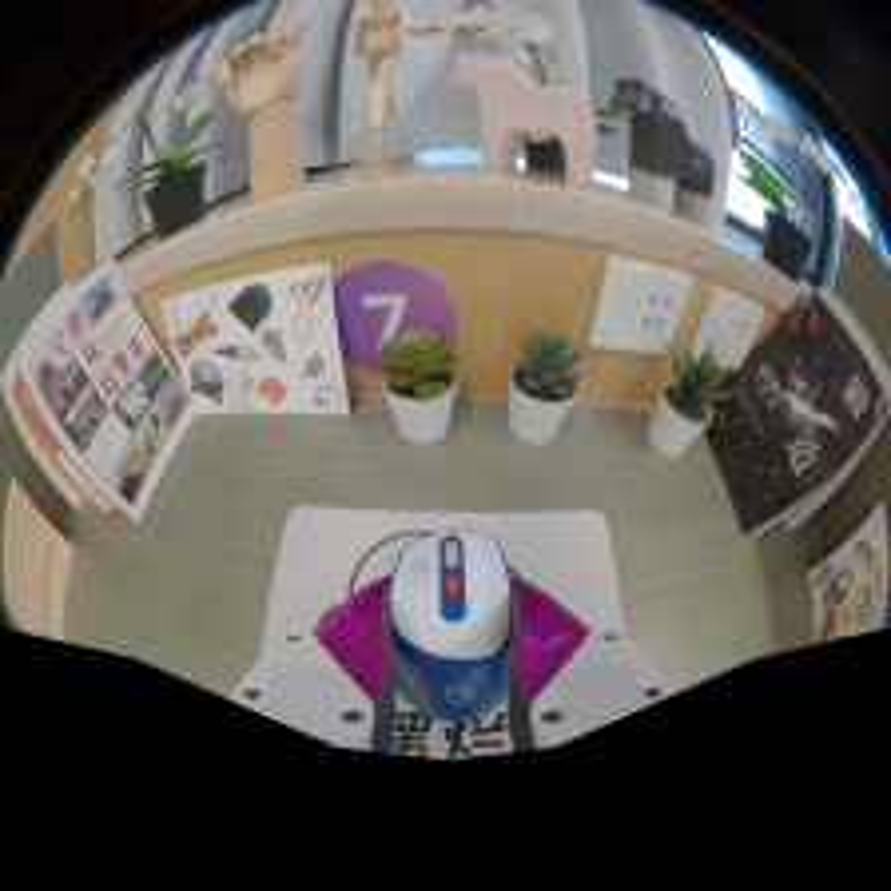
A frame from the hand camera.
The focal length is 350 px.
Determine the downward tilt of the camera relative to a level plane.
51°

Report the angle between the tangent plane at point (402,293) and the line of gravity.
3°

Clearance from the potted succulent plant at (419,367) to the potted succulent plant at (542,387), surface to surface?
4.5 centimeters

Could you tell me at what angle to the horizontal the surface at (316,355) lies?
80°

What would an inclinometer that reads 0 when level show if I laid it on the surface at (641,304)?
88°

